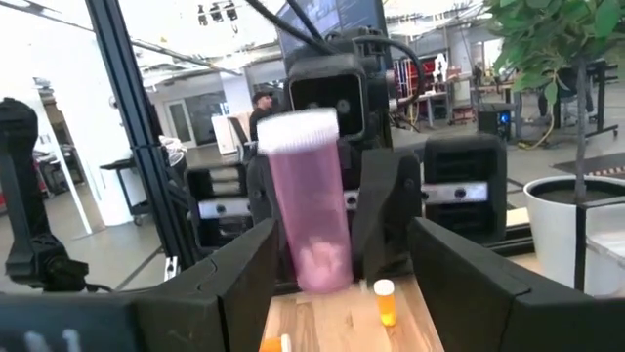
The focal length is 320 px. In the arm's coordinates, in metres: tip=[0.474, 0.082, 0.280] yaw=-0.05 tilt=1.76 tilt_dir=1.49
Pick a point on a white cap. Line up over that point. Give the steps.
White cap: at (296, 131)
Going straight down, the gripper lands at: (347, 231)
Offset right in the picture ≈ -0.010 m
Offset up in the picture ≈ -0.009 m, ignoring height (the point only appears above the landing spot because of the viewpoint)
Picture right, in the arm's axes = (cos(yaw), sin(yaw)) = (cos(-0.05), sin(-0.05)) = (0.999, -0.050)
Picture up, in the arm's axes = (-sin(yaw), cos(yaw)) = (0.050, 0.999)
Move = offset right · picture right + offset up · picture up = -0.010 · (0.999, -0.050) + (-0.009) · (0.050, 0.999) = (-0.010, -0.008) m
Goal = tip + move = (0.474, 0.082) + (-0.010, -0.008) = (0.464, 0.074) m
Distance to move = √((-0.010)² + (-0.008)²) = 0.013 m
Lined up to begin with (within 0.02 m)? 0.013 < 0.02, so yes
